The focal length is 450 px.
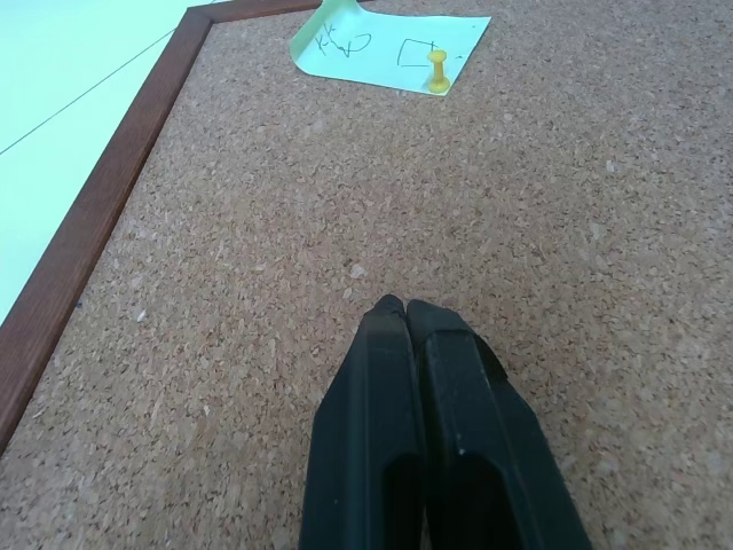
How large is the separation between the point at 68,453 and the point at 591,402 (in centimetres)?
11.2

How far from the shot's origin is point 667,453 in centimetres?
8.1

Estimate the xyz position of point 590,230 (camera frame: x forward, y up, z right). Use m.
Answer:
(0.112, 0.012, 0.056)

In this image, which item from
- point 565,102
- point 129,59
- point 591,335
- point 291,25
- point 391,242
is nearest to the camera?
point 591,335

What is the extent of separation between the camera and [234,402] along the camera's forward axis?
100mm

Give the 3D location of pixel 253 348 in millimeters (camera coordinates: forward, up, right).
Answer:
(107, -17, -27)

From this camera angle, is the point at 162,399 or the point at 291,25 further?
the point at 291,25

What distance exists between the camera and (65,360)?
11.4 cm

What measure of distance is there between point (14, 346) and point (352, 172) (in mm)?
104

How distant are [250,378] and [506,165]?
92 millimetres

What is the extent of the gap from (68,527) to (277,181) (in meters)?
0.101

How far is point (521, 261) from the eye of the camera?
0.110 metres

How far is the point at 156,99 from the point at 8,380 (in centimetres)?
12.1

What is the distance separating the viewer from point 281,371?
0.103 m

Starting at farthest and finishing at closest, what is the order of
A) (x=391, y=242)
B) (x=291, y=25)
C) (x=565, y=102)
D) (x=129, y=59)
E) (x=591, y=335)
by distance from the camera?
(x=129, y=59) → (x=291, y=25) → (x=565, y=102) → (x=391, y=242) → (x=591, y=335)

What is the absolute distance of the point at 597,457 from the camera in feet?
0.272

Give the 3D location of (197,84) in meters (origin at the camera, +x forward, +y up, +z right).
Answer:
(0.186, 0.081, -0.071)

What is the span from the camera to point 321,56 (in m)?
0.182

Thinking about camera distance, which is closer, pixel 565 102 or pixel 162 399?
pixel 162 399

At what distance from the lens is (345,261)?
0.389ft

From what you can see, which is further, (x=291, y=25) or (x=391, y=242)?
(x=291, y=25)

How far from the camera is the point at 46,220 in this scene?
0.535 ft

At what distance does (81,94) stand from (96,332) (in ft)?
0.516
